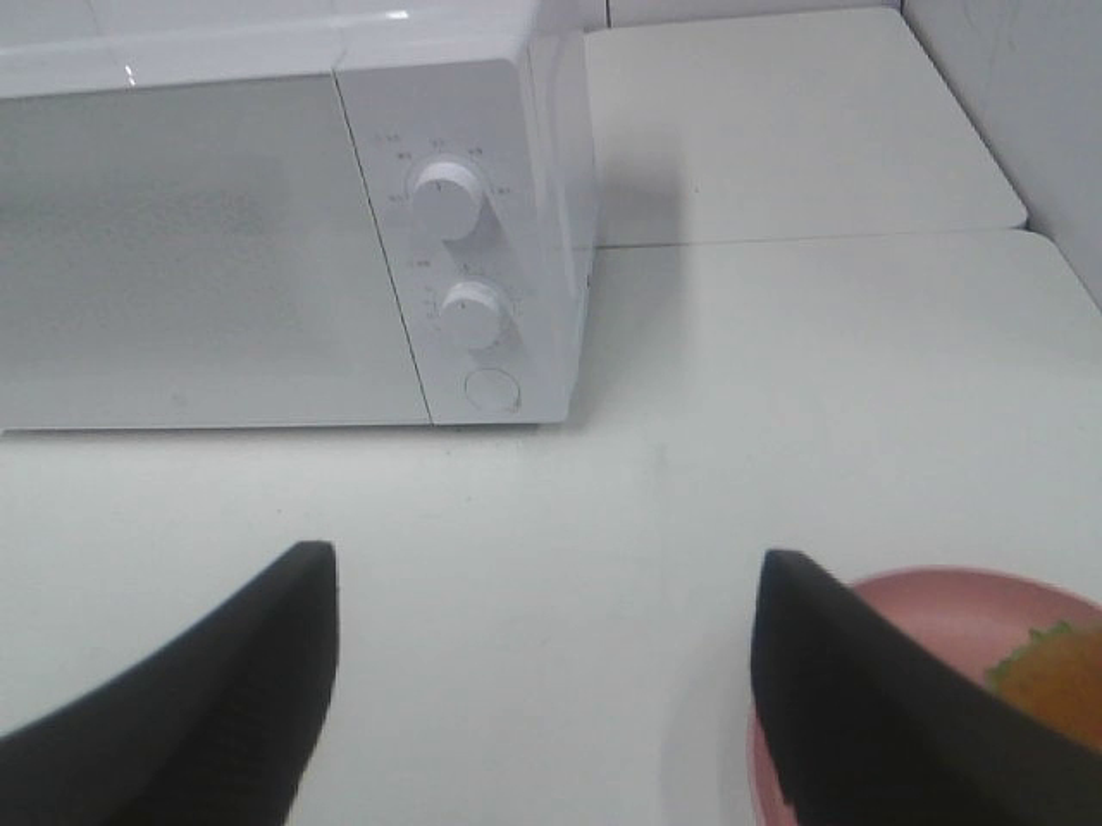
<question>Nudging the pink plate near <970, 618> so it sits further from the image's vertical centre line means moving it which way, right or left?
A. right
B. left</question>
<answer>A</answer>
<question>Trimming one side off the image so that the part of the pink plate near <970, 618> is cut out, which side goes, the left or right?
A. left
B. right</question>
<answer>B</answer>
